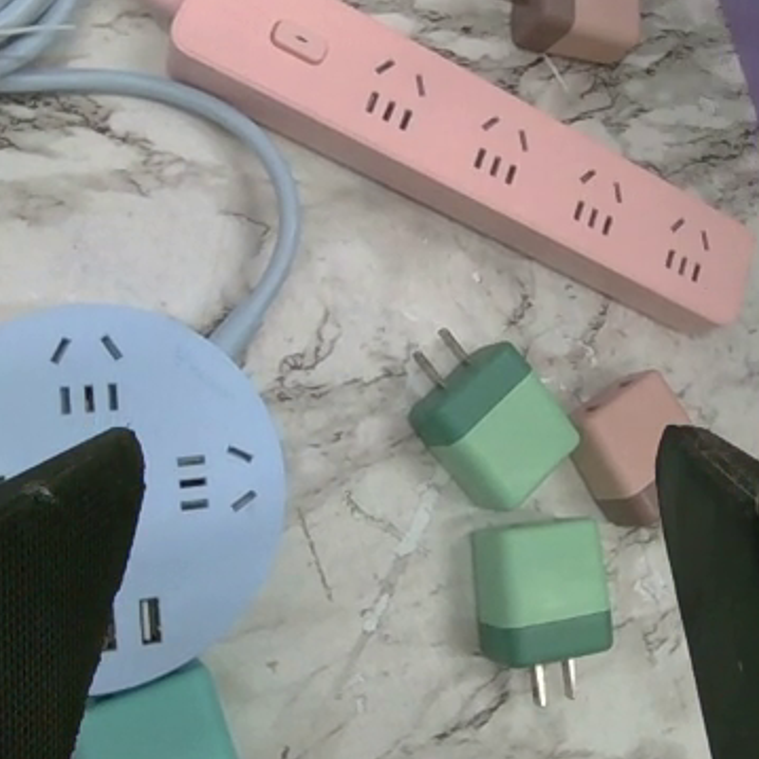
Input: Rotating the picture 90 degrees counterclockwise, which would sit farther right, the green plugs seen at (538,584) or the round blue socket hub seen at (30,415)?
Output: the green plugs
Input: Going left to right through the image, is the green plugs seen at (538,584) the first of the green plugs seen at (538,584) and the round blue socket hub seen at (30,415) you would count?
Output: no
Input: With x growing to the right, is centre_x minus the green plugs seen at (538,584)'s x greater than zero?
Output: no
